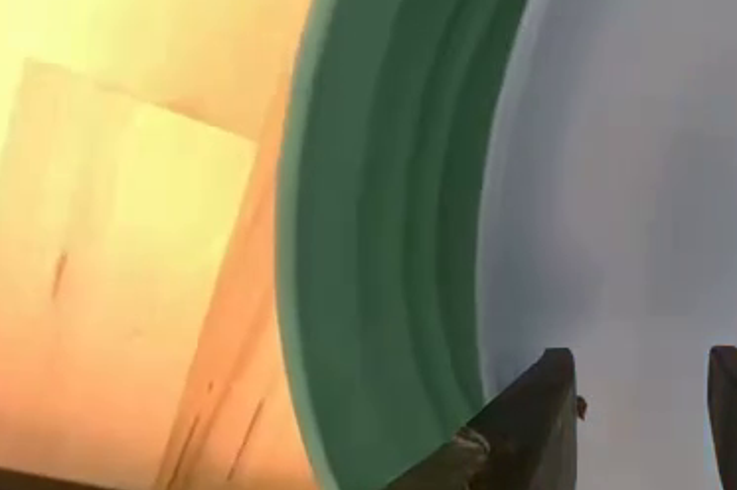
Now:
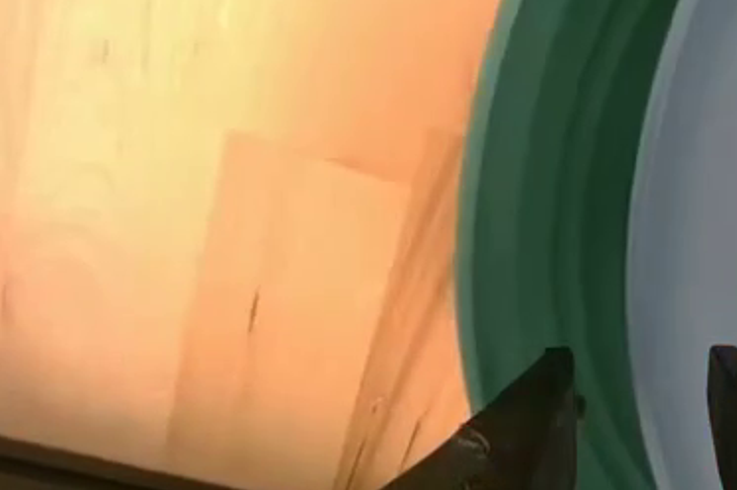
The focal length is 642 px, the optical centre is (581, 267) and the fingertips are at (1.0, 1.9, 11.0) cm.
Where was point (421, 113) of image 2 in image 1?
[273, 56]
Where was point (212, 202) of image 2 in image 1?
[6, 143]
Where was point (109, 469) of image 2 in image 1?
out of view
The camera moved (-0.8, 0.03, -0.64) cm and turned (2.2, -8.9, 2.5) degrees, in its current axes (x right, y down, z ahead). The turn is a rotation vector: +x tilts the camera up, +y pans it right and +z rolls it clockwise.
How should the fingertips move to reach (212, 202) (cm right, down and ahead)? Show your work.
In image 1: (6, 143)
Lens distortion: small
Without the rotation = (6, 143) rotated by (-2.2, 8.9, -2.5) degrees = (164, 201)
Shift in x = 164 − 212 = -48 px
Pixels from centre = 164 − 581 = -417 px
Depth = (focal length × move right − pixels from centre × move ahead) ÷ shift = (642 × (-0.8) − (-417) × (-0.64)) ÷ (-48) = (-513.6 − 266.88) ÷ (-48) = -780.48 ÷ (-48) = 16.3 cm
Right of the camera = (x − centre x) × depth ÷ focal length = (212 − 581) × 16.3 ÷ 642 = -9.4 cm
Down from the camera = (y − centre y) × depth ÷ focal length = (202 − 267) × 16.3 ÷ 642 = -1.7 cm
From the fingertips = (right, down, depth) − fingertips = (-9.4, -1.7, 16.3) − (1.0, 1.9, 11.0) = (-10.4, -3.6, 5.3) cm
Between the fingers? no
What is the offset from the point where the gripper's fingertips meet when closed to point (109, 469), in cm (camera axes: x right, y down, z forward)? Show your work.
In image 1: out of view, so can't triangulate
Depth ≈ 16.6 cm
Right of the camera ≈ -12.4 cm
Down from the camera ≈ 5.3 cm
From the fingertips = (right, down, depth) − fingertips = (-12.4, 5.3, 16.6) − (1.0, 1.9, 11.0) = (-13.4, 3.4, 5.6) cm
Between the fingers? no
